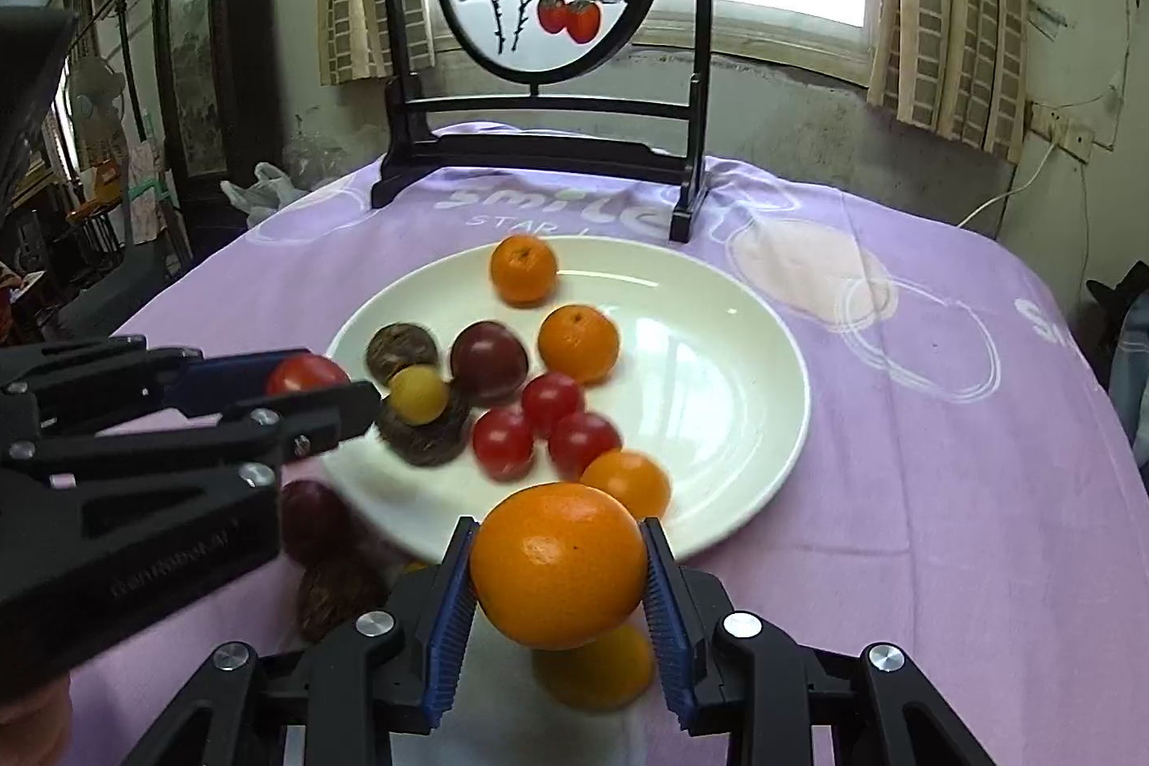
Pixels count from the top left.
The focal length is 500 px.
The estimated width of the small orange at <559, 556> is 37 millimetres.
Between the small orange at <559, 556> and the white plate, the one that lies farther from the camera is the white plate.
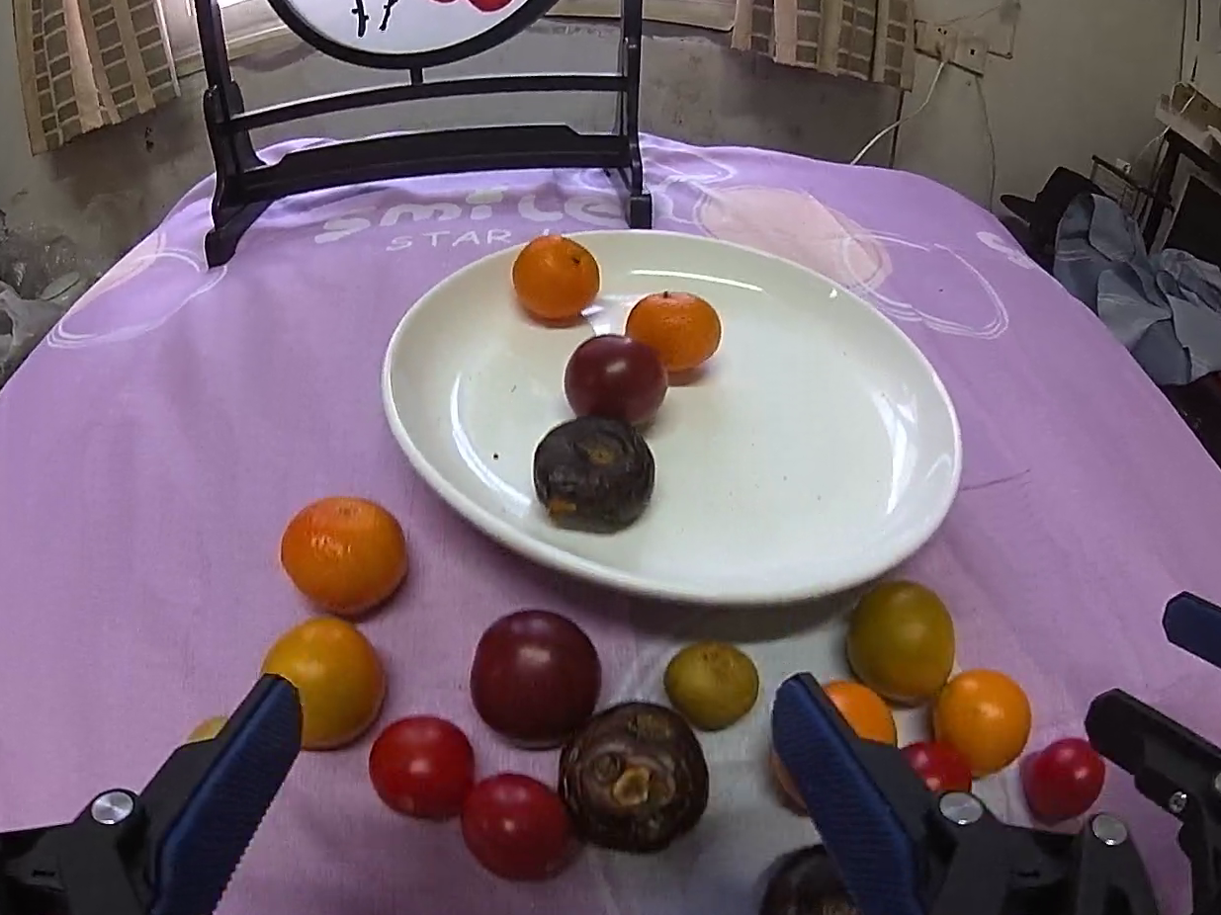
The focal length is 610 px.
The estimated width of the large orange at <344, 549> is 41 millimetres.
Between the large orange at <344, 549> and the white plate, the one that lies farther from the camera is the white plate.
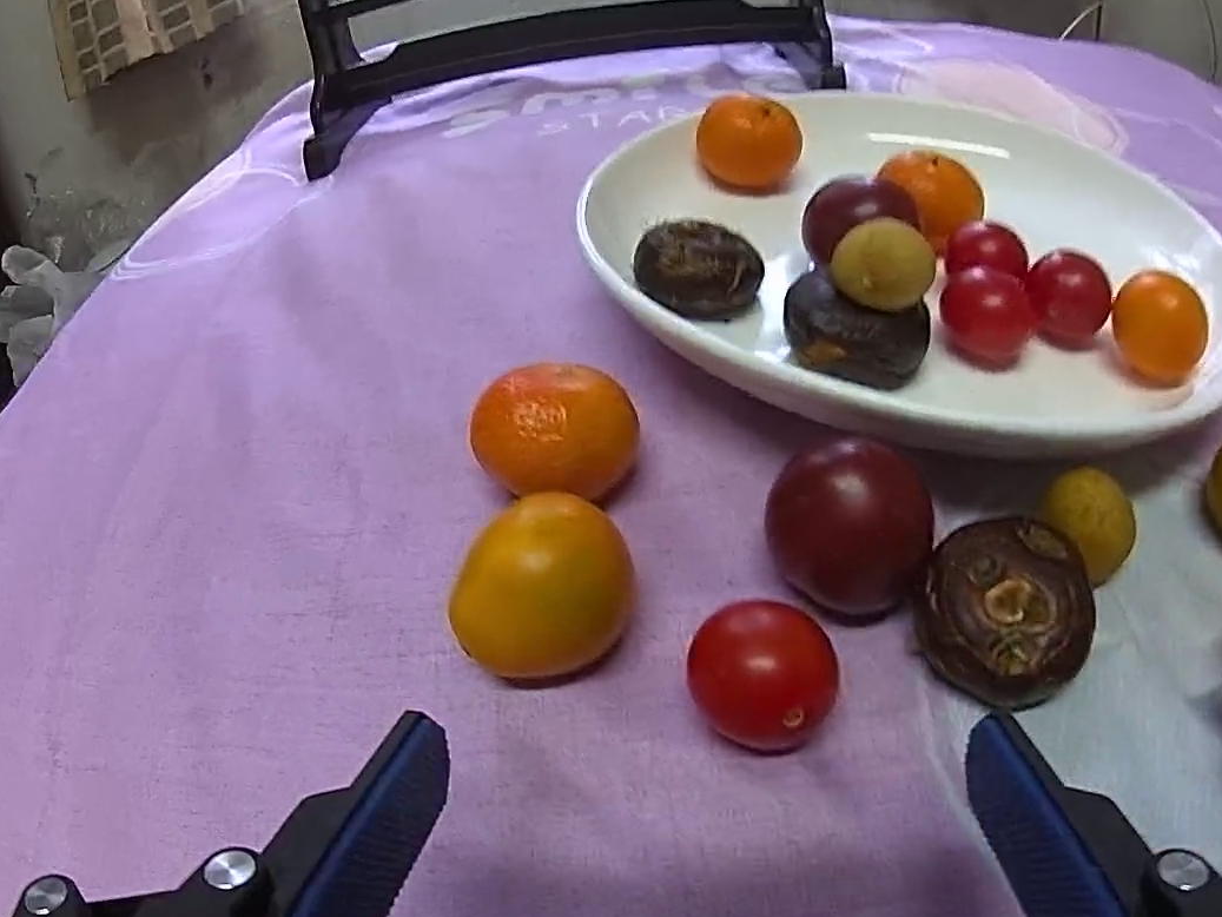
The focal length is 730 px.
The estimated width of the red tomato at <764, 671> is 30 millimetres.
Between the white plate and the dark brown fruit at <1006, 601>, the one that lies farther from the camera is the white plate.
